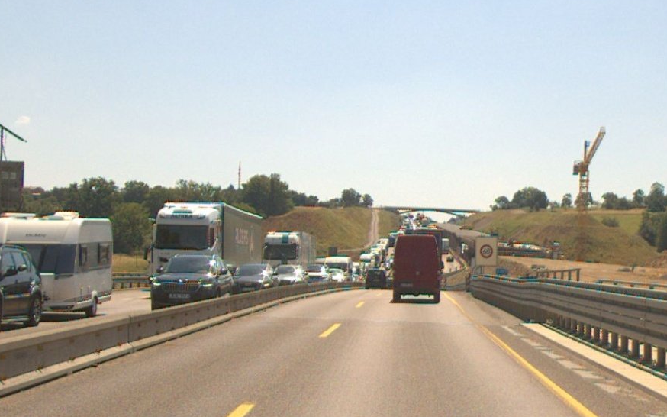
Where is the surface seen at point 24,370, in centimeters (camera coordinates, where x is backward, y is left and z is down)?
(-1490, 366, 184)

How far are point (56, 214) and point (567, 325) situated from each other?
14.4 meters

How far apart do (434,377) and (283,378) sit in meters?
2.06

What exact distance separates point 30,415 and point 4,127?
35338mm

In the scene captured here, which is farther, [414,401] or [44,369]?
[44,369]

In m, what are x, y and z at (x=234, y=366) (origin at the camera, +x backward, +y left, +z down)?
(-18.38, 1.46, 2.24)

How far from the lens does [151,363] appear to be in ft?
61.2

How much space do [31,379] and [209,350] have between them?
666 cm

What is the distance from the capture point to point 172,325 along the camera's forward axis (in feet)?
80.2

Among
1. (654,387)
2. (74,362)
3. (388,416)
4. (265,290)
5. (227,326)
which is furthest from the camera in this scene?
(265,290)

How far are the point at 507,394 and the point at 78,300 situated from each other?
1908 cm

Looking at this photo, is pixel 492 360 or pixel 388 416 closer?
pixel 388 416

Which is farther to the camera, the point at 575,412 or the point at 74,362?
the point at 74,362

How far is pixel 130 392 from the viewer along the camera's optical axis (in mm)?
14750

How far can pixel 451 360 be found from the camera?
65.7ft

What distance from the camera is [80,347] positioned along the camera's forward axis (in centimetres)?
1748

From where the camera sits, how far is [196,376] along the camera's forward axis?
16.8 metres

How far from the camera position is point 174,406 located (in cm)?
1320

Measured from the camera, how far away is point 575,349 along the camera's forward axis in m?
21.8

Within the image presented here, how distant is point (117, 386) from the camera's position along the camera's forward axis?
15338mm

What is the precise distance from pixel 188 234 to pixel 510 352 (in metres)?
34.0

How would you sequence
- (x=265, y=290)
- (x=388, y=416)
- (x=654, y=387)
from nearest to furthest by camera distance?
(x=388, y=416)
(x=654, y=387)
(x=265, y=290)

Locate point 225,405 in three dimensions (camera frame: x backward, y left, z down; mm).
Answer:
(-13536, 1175, 2046)
